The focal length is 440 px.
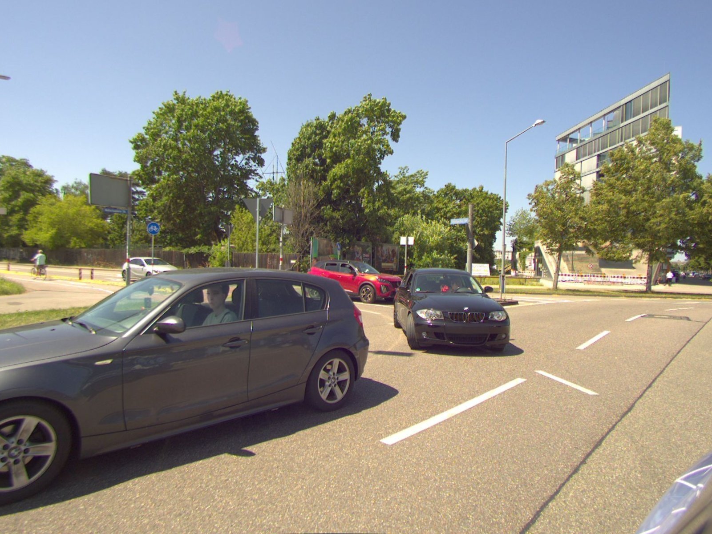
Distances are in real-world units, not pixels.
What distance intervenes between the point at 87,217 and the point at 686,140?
62259 millimetres

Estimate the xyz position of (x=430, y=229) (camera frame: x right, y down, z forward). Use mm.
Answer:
(7979, -3901, 47732)

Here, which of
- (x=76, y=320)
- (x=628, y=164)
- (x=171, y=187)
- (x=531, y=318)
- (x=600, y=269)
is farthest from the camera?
(x=600, y=269)

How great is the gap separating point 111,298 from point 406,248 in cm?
4203

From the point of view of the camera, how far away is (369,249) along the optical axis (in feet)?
137

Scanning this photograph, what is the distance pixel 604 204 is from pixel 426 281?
102 ft

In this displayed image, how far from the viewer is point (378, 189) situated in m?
35.9

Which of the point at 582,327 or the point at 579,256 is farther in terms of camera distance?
the point at 579,256

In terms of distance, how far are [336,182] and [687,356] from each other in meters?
29.7

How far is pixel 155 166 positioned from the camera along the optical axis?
52.7m

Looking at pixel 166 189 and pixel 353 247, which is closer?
pixel 353 247

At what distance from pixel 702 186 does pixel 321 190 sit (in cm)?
2799

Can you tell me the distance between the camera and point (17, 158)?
65.0 m

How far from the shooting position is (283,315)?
13.4 ft

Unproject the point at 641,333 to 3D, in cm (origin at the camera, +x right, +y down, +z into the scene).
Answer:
(637, 142, 1019)

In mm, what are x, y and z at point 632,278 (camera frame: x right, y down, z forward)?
(33679, 1326, 55687)

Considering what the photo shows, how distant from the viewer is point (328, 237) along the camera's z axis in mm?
42960

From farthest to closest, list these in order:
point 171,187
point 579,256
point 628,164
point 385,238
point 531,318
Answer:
point 579,256, point 171,187, point 385,238, point 628,164, point 531,318

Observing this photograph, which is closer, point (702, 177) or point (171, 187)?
point (702, 177)

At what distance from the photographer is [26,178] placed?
180ft

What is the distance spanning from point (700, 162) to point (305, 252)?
31.1 m

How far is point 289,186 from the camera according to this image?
123 ft

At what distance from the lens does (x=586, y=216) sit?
30.3m
